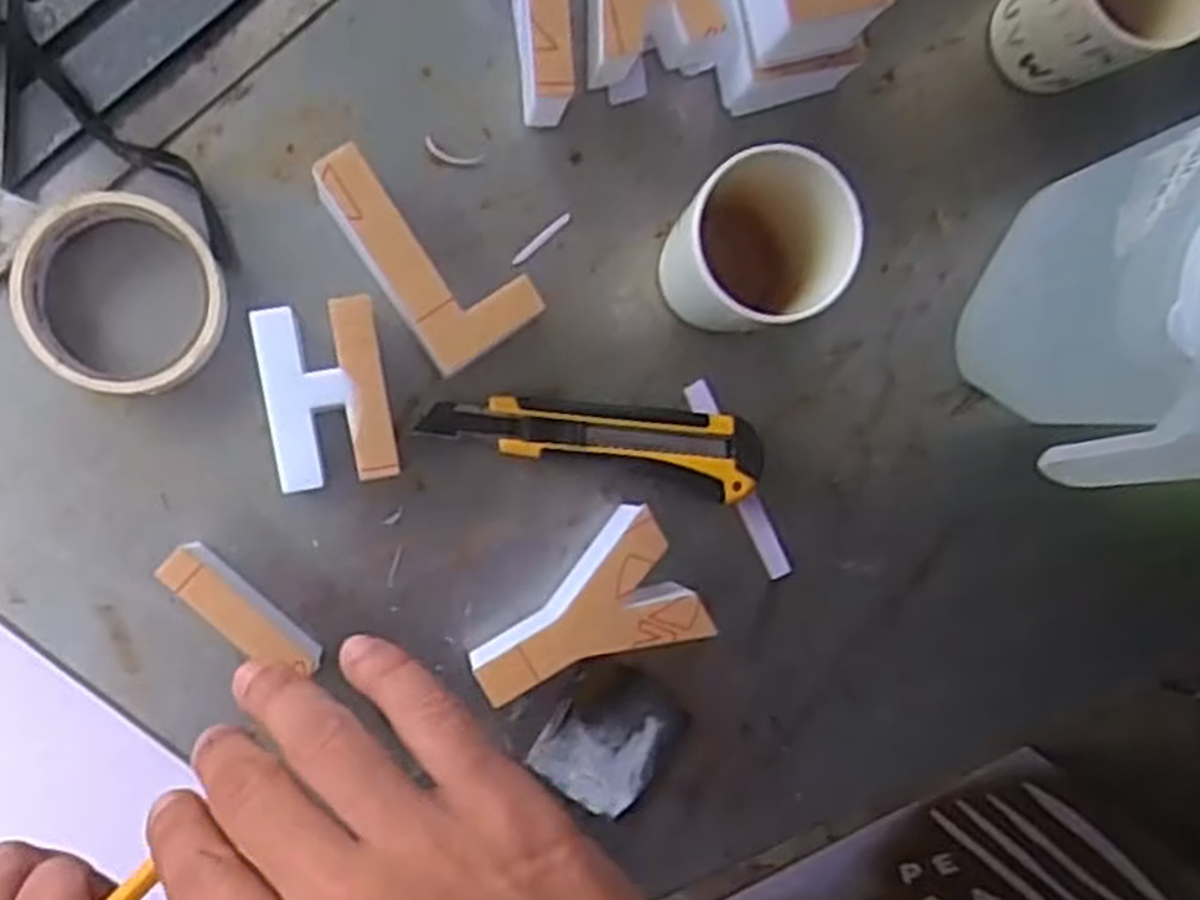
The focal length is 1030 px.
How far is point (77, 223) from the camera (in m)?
0.459
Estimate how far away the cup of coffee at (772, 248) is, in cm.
47.3
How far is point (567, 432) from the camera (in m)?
0.493
